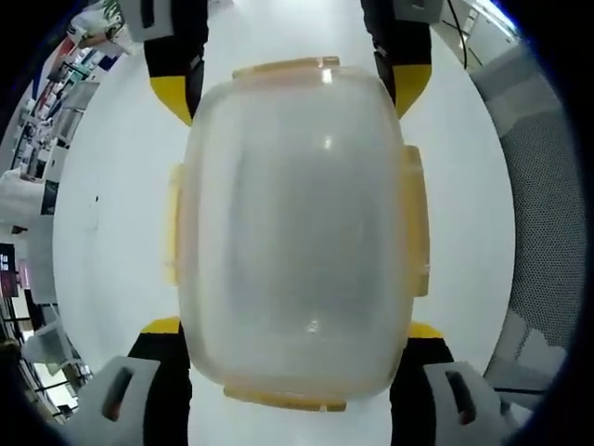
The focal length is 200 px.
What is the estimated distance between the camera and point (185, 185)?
82mm

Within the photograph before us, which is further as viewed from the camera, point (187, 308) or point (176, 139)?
point (176, 139)

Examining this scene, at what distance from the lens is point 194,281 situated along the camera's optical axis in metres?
0.077

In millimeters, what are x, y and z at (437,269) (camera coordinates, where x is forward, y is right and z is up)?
(127, 117, -32)

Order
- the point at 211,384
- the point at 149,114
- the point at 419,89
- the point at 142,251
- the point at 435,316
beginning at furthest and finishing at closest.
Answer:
1. the point at 149,114
2. the point at 142,251
3. the point at 211,384
4. the point at 435,316
5. the point at 419,89

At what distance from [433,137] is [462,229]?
8.8 cm

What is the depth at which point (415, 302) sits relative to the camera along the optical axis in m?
0.128

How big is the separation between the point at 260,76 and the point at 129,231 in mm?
228

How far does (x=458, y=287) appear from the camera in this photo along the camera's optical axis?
4.77 inches

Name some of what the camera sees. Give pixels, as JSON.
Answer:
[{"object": "white table", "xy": [111, 214]}, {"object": "clear container", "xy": [295, 237]}, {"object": "yellow latches", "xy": [415, 223]}]

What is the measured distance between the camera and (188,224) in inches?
3.15

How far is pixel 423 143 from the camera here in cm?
13.4

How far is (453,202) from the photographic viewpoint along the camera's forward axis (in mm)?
127

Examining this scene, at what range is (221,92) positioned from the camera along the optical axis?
0.087 m

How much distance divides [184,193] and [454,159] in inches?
8.34

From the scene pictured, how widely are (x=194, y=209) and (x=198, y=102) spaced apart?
66 millimetres

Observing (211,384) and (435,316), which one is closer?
(435,316)

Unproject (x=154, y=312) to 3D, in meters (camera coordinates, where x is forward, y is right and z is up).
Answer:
(0.168, -0.159, -0.094)
